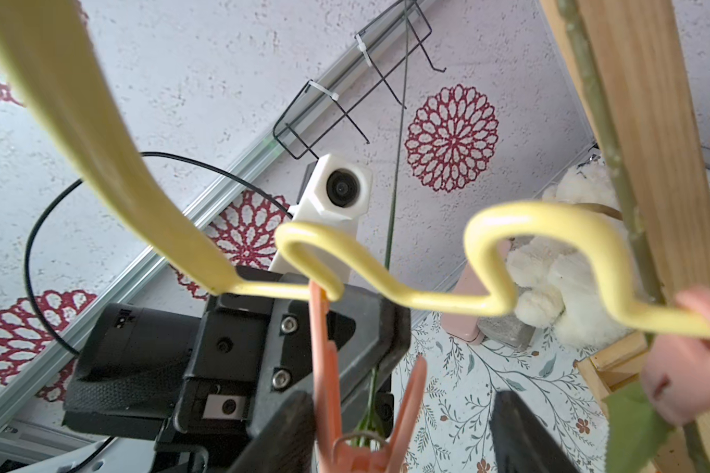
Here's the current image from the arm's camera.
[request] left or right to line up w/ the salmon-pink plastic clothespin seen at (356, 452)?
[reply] Left.
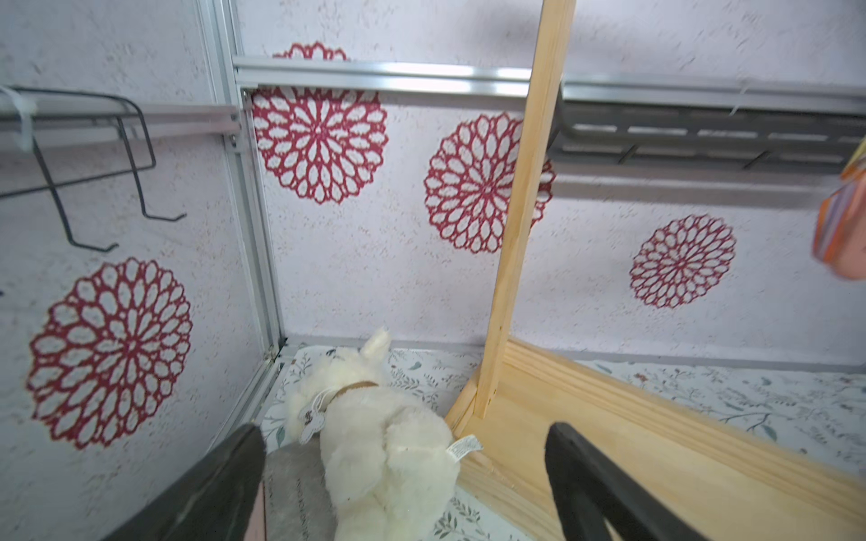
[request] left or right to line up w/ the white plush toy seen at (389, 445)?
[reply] Left.
